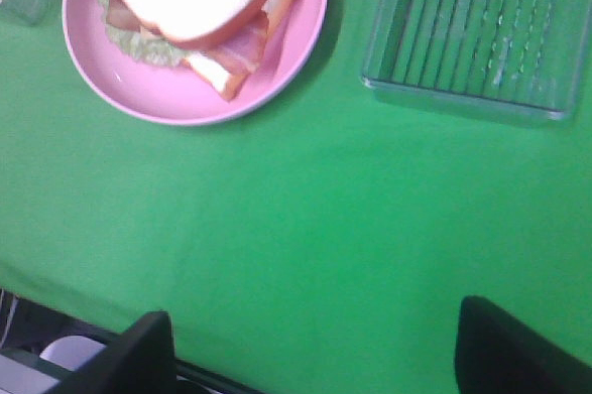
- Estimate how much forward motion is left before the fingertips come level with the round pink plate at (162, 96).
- 12.0 inches.
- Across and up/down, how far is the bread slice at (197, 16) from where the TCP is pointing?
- Left: 2.7 inches, then up: 2.8 inches.
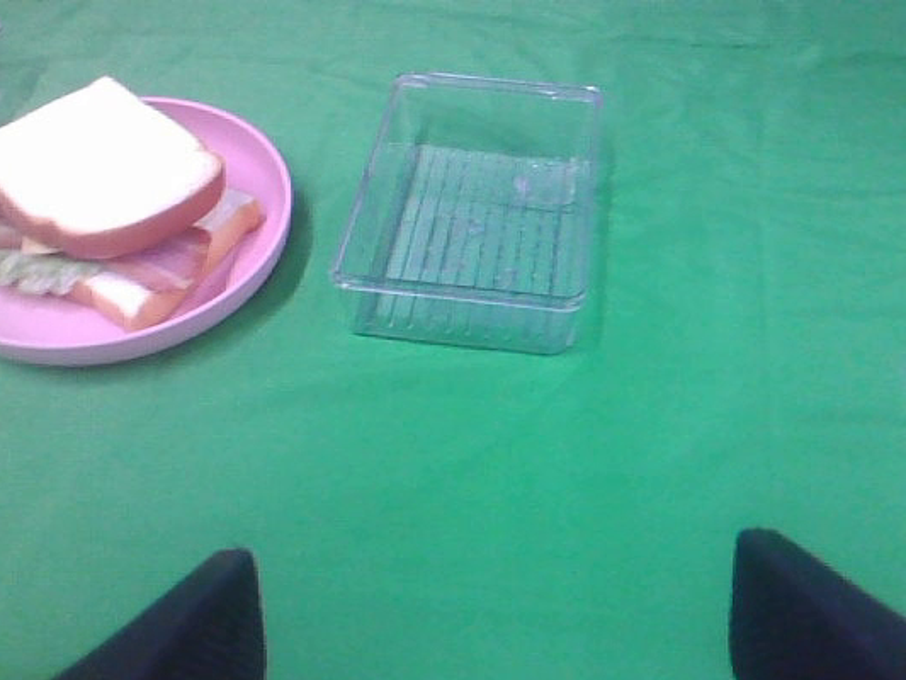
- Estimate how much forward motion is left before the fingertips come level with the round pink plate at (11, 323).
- 13.4 inches.
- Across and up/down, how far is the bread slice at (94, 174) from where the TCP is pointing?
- Left: 8.0 inches, then up: 0.4 inches.
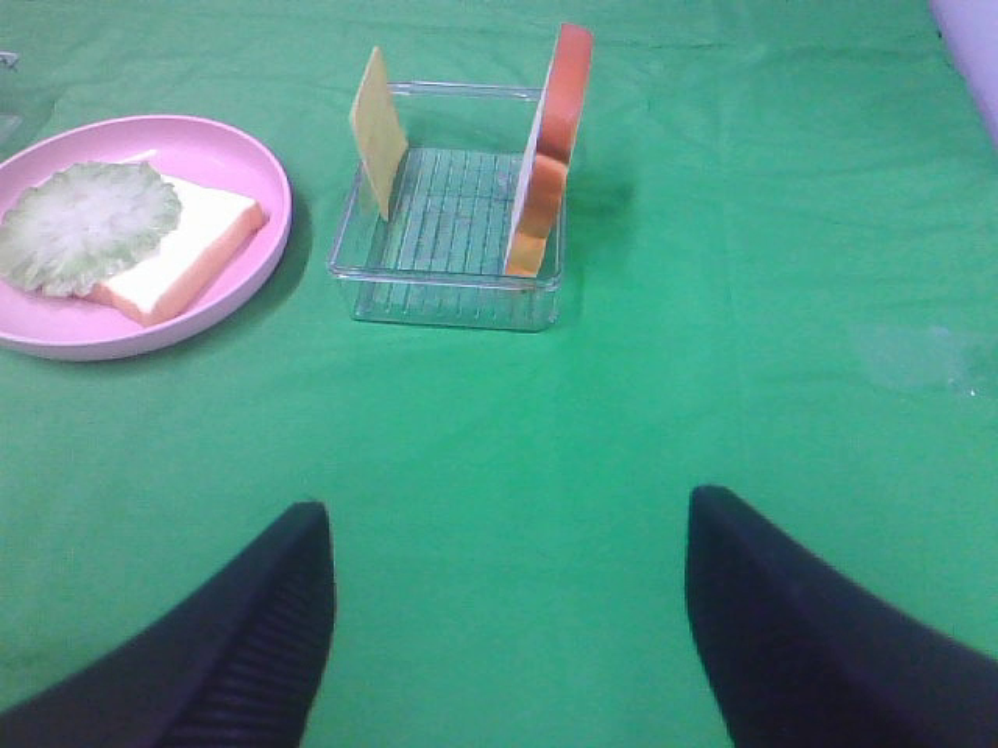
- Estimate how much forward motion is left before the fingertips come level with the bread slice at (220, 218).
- 15.3 inches.
